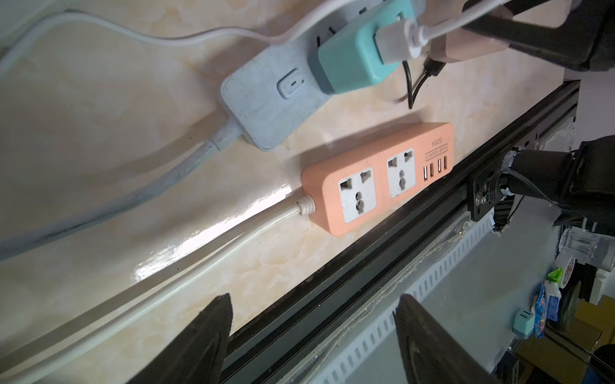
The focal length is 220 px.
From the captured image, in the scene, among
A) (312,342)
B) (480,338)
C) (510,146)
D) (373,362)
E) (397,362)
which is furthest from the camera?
(480,338)

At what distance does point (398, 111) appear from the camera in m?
0.214

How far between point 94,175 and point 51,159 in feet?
0.056

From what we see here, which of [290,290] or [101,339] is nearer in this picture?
[101,339]

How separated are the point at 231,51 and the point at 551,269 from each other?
2.838 ft

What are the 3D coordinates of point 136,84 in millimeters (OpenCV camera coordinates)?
(-91, -54, 117)

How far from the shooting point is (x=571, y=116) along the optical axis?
435 mm

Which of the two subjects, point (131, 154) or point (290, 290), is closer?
point (131, 154)

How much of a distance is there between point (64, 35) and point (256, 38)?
91 millimetres

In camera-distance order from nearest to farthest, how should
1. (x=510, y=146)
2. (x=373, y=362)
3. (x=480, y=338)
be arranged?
(x=373, y=362), (x=510, y=146), (x=480, y=338)

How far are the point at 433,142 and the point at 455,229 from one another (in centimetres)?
15.4

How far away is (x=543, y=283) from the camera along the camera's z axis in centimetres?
56.3

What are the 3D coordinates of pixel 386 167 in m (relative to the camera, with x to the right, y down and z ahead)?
(0.064, -0.019, 0.179)

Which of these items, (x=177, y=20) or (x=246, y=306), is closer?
(x=177, y=20)

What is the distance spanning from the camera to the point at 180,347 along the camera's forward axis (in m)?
0.067

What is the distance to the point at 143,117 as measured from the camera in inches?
4.80

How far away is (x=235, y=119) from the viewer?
12.3 cm

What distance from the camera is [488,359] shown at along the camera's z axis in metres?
0.468

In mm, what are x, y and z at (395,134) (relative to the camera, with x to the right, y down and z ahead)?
(85, -52, 211)

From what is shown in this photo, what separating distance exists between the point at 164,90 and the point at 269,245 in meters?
0.117

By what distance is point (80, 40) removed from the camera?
10.4cm

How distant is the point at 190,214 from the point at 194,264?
33mm

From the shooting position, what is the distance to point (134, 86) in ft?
0.385
